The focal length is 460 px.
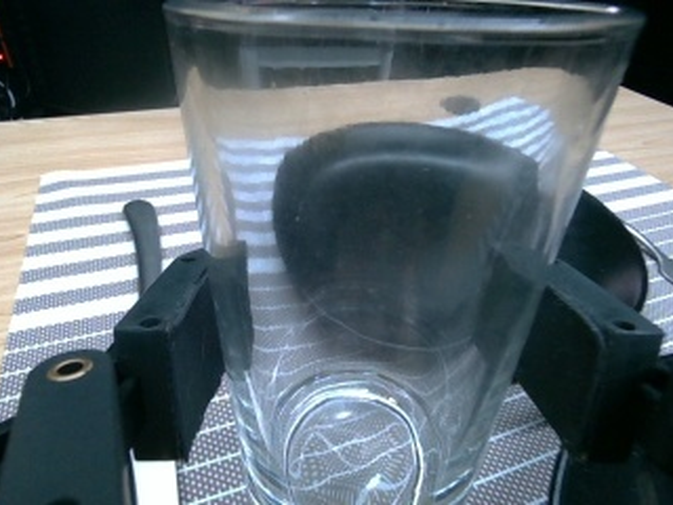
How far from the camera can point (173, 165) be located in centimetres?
33.0

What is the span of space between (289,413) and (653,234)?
1.028 ft

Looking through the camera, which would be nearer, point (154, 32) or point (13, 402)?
point (13, 402)

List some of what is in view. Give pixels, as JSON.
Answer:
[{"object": "clear glass", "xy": [398, 261]}]

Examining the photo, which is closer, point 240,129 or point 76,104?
point 240,129

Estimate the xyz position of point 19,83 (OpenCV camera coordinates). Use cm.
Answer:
(-108.4, -58.0, 151.1)

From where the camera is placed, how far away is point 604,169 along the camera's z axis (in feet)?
1.233

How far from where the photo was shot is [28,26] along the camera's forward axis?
147.5cm

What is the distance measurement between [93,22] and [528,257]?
5.532 ft

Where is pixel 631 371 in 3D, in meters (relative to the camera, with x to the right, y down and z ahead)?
(0.043, 0.017, 0.068)

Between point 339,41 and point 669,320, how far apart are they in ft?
0.861

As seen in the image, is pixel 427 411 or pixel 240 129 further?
pixel 427 411

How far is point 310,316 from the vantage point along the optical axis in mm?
69

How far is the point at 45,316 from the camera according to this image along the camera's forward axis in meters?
0.209

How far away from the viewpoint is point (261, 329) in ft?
0.240

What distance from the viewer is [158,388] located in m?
0.070

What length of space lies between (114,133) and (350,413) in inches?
14.32

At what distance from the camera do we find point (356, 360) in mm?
72
